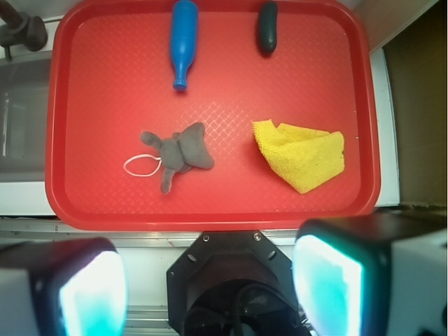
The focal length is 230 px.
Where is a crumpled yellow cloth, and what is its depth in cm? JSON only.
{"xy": [302, 153], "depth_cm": 23.9}
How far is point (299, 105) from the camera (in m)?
0.288
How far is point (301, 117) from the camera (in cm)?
28.7
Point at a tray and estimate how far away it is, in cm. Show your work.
Location: (105, 203)
Endpoints: (47, 115), (374, 115)
Size in the image = 374 - 47 = 327 px
Real size ≈ 40.3 cm
Depth = focal length × real size / size in the image = 230 × 40.3 / 327 = 28.3 cm
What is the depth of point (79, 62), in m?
0.290
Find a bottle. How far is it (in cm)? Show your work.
Location: (183, 40)
Endpoints: (170, 45), (196, 46)
Size in the image = √((196 - 170)² + (46 - 45)²) = 26 px
Real size ≈ 3.1 cm
Depth = focal length × real size / size in the image = 230 × 3.1 / 26 = 27.4 cm
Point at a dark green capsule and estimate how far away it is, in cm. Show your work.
Location: (267, 26)
Endpoints: (257, 28), (275, 28)
Size in the image = 275 - 257 = 18 px
Real size ≈ 2.2 cm
Depth = focal length × real size / size in the image = 230 × 2.2 / 18 = 28.1 cm
